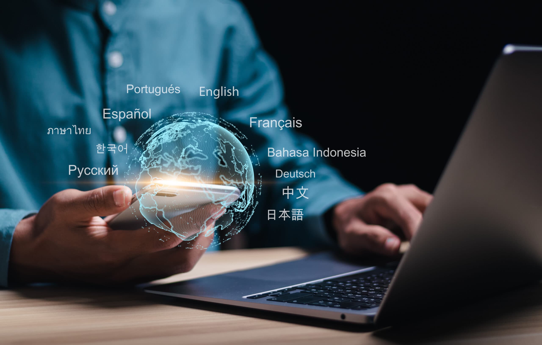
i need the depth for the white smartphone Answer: 54.3 cm
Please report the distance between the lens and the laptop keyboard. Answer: 51.1 cm
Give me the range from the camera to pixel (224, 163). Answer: 57.5 cm
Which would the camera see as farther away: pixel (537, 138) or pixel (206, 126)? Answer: Pixel (206, 126)
